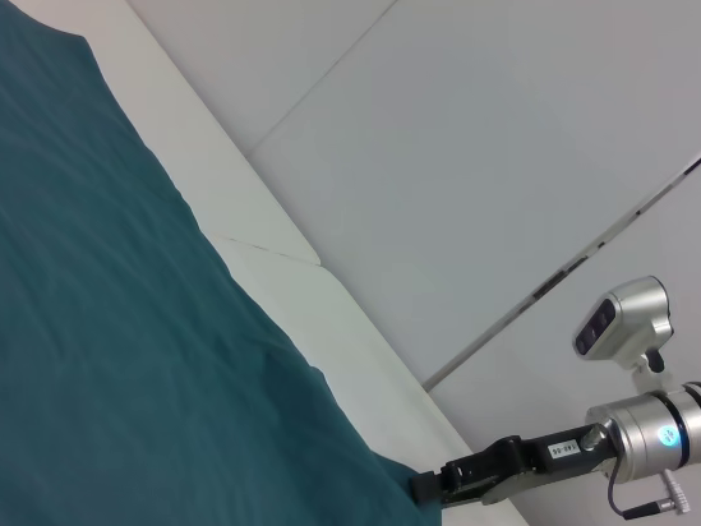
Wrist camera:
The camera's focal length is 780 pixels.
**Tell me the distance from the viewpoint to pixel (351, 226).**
36.8in

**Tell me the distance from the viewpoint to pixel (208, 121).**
38.2in

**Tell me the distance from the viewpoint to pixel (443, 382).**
34.4in

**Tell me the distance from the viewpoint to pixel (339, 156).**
37.3in

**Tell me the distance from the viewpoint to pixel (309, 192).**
37.8in

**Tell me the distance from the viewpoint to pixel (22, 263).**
16.4in

